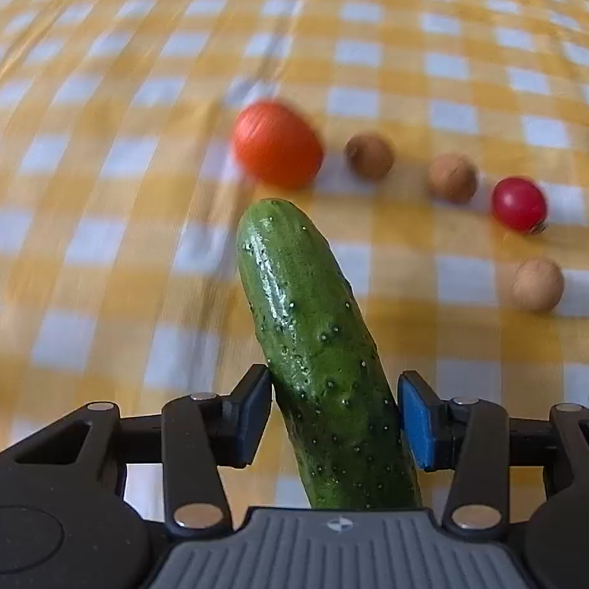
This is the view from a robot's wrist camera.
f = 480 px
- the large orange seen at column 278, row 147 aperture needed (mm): 48
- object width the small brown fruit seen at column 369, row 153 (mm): 26
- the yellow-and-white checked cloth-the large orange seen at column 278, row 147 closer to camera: large orange
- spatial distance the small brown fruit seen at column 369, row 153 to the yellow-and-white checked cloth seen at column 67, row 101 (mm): 212
